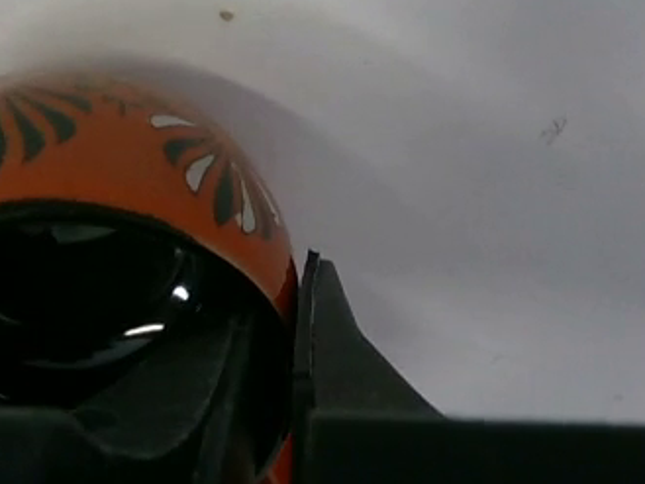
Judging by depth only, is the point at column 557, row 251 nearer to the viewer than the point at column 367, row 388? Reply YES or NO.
NO.
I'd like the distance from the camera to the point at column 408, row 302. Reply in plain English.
Estimated at 0.19 meters.
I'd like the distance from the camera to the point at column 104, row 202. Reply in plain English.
I'd estimate 0.10 meters.
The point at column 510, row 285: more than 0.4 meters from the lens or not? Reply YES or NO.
NO.
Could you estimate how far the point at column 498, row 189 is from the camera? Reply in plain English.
That's 0.18 meters.
